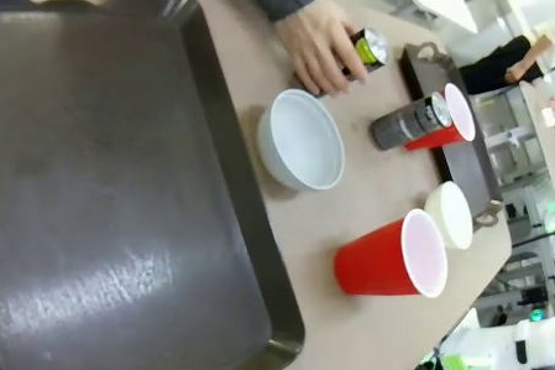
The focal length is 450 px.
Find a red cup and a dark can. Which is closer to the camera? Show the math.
Red cup: pixel (399, 260), depth: about 45.9 cm
Dark can: pixel (427, 115), depth: about 60.2 cm
Comparison: 45.9 < 60.2
Closer to the camera: red cup
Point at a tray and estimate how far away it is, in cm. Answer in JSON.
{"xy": [116, 264], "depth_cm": 34.1}
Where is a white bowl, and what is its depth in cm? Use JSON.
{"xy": [300, 146], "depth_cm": 51.1}
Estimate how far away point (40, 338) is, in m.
0.28
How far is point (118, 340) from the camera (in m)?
0.33
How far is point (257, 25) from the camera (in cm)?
54.8
